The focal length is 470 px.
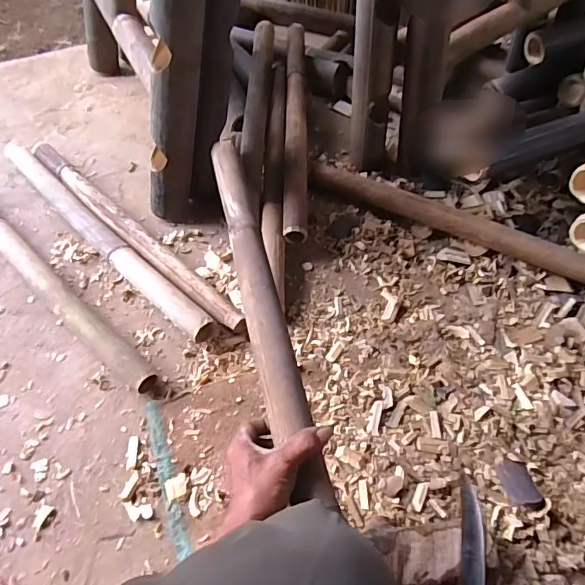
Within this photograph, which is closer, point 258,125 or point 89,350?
point 89,350

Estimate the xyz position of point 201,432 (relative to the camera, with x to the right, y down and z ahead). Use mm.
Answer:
(-133, 203, 689)

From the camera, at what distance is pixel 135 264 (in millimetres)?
830

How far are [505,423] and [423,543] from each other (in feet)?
0.760

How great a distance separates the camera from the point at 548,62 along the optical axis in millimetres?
1120

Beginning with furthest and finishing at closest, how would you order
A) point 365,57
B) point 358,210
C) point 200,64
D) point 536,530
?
point 358,210 > point 365,57 > point 200,64 > point 536,530

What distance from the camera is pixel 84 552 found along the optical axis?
0.601 m

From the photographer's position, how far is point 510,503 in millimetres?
636

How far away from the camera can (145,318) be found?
0.810 metres

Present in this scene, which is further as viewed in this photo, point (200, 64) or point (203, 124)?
point (203, 124)

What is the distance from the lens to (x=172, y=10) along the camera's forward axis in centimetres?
65.8

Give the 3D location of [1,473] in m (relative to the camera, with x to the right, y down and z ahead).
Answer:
(-0.401, 0.249, 0.652)

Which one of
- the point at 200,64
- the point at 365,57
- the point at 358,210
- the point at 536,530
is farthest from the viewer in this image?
the point at 358,210

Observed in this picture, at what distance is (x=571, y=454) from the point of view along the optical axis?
68.0 cm

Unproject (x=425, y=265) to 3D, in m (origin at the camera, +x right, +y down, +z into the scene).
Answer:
(0.249, -0.051, 0.886)

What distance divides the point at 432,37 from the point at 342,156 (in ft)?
1.000

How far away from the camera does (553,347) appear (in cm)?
76.7

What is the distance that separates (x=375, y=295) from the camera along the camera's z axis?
2.785 feet

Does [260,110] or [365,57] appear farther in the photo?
[260,110]

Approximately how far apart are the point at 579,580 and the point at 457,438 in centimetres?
21.2

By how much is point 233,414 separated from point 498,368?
423 mm

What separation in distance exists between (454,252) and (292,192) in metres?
0.326

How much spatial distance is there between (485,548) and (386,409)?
0.724 ft
